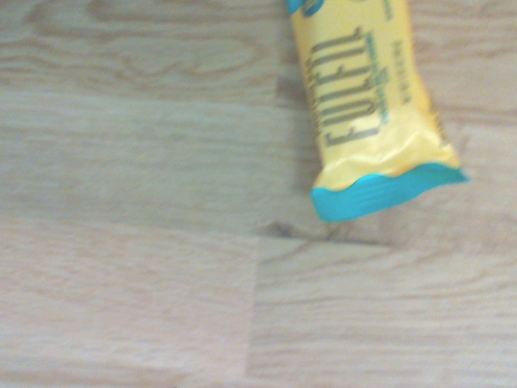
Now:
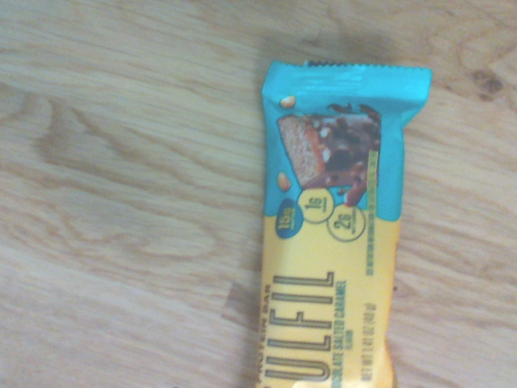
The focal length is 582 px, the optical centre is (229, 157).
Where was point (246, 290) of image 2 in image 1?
[290, 80]
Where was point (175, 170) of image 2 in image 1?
[206, 1]
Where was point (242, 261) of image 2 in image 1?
[280, 58]
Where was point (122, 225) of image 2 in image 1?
[175, 55]
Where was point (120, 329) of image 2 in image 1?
[196, 137]
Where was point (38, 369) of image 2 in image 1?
[136, 185]
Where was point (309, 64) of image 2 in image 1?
out of view
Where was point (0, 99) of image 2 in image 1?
out of view
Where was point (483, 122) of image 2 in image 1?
out of view
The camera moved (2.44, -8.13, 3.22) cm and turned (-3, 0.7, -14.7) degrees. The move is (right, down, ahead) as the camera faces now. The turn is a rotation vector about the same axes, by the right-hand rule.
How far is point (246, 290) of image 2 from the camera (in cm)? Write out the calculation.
Match in image 1: (290, 80)
Lens distortion: small
Corrected for the turn = (290, 80) rotated by (3, -0.7, 14.7) degrees = (305, 66)
Shift in y = 66 - 290 = -224 px
Pixels from centre = 66 - 157 = -91 px
Depth = (focal length × move down - pixels from centre × move ahead) / shift = (582 × (-8.13) - (-91) × 3.22) / (-224) = (-4731.66 - (-293.02)) / (-224) = -4438.64 / (-224) = 19.8 cm
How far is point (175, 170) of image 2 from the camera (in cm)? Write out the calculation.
Match in image 1: (206, 1)
Lens distortion: small
Corrected for the turn = (206, 1) rotated by (3, -0.7, 14.7) degrees = (243, -34)
Shift in y = -34 - 170 = -204 px
Pixels from centre = -34 - 157 = -191 px
Depth = (focal length × move down - pixels from centre × move ahead) / shift = (582 × (-8.13) - (-191) × 3.22) / (-204) = (-4731.66 - (-615.02)) / (-204) = -4116.64 / (-204) = 20.2 cm
